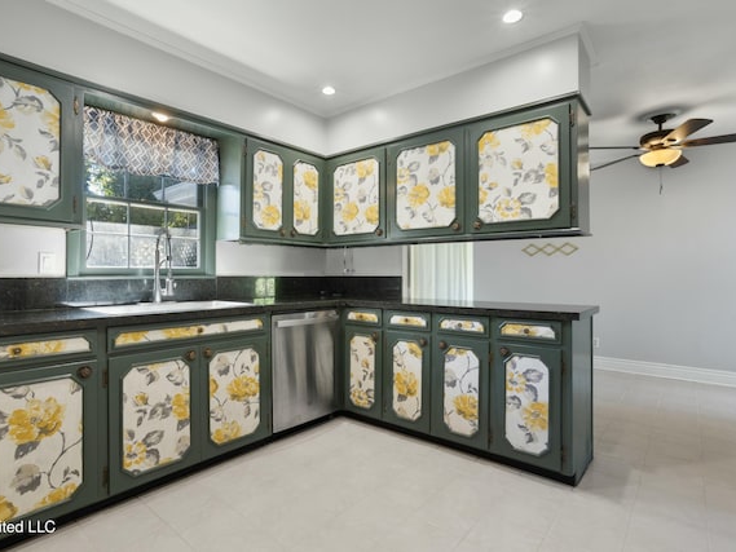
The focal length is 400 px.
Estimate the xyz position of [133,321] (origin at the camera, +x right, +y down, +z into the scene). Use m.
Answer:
(-1.16, 0.22, 1.96)

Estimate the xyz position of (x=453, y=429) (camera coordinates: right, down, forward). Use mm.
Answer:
(542, 981, 2599)

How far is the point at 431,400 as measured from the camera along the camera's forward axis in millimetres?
2696

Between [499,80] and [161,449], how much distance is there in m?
2.95

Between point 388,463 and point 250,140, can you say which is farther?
point 250,140

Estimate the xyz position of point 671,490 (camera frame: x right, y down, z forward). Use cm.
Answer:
(161, 114, 220)

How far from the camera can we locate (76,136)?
2040 mm

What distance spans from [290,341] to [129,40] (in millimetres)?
2049

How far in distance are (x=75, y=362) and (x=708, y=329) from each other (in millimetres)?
5590

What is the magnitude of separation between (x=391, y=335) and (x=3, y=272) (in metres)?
2.26

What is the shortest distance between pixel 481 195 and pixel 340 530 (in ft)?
6.81

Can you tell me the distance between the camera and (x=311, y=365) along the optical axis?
9.66 ft

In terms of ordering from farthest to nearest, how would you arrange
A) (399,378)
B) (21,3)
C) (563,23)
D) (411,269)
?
(411,269), (399,378), (563,23), (21,3)

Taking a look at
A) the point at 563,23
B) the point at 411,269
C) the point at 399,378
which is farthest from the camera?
the point at 411,269

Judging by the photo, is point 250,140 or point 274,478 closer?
point 274,478

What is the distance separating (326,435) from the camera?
2.86 metres

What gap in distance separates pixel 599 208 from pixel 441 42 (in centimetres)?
343

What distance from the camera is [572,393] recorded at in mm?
2190

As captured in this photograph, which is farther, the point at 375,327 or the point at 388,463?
the point at 375,327

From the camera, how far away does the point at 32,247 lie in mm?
2118

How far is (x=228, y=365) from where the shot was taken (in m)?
2.41

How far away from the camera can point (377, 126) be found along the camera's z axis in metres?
3.26

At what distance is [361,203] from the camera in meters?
3.31
